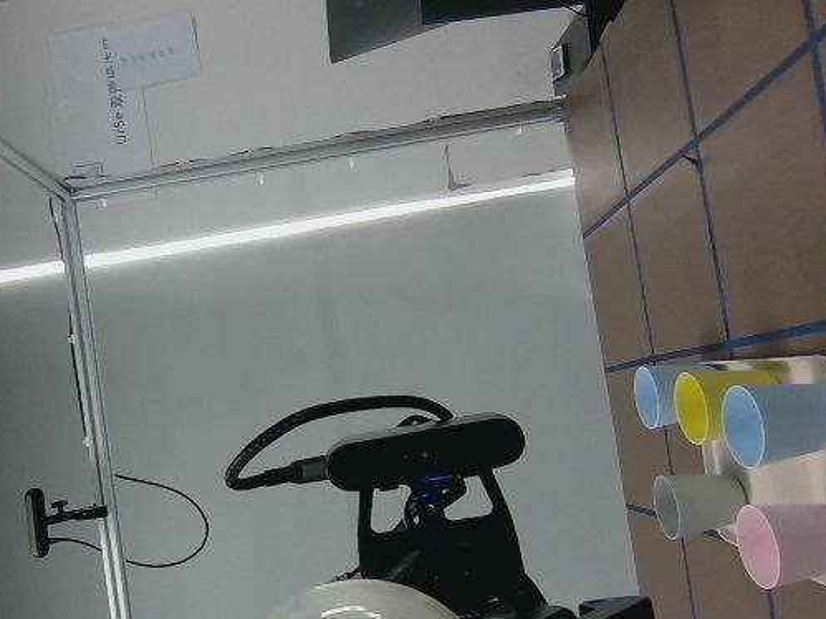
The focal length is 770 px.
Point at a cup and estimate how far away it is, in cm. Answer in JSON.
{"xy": [788, 542], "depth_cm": 66.8}
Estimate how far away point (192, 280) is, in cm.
236.7
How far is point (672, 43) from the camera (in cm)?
89.7
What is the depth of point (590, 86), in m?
1.20
